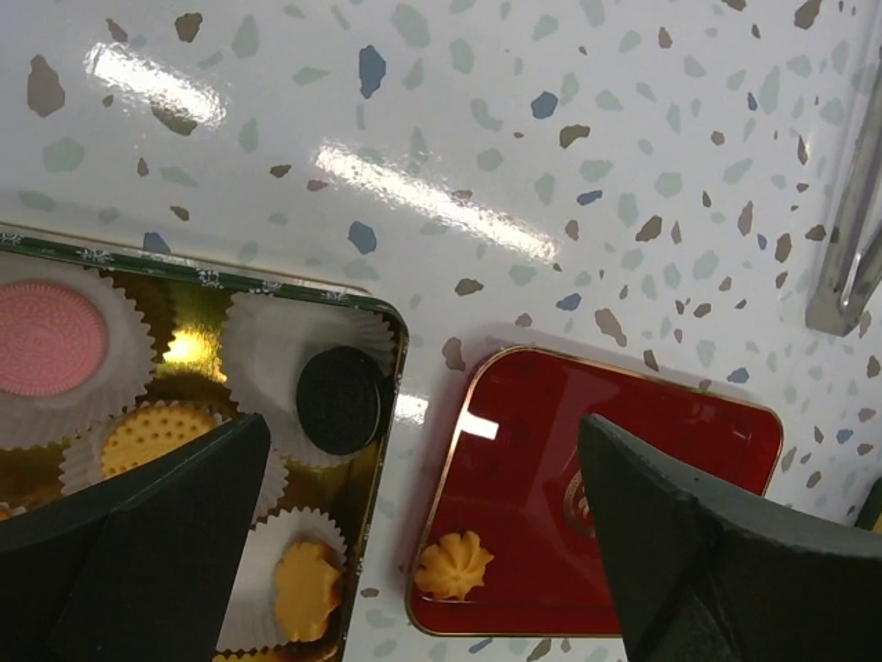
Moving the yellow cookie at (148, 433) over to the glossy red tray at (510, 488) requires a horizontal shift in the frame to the right.
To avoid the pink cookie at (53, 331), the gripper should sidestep right.
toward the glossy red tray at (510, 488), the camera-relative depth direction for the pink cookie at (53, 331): farther
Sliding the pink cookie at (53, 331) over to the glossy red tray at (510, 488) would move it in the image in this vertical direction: down.
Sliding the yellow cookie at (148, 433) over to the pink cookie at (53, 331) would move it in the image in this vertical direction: up.
